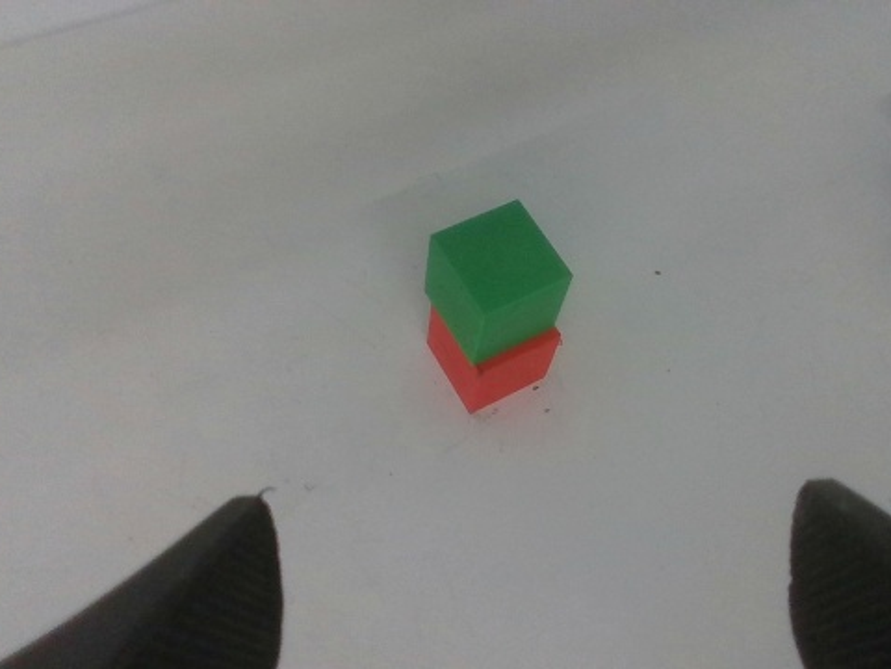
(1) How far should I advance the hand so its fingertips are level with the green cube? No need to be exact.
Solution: 264 mm
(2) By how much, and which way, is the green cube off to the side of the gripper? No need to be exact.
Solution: Left by 8 mm
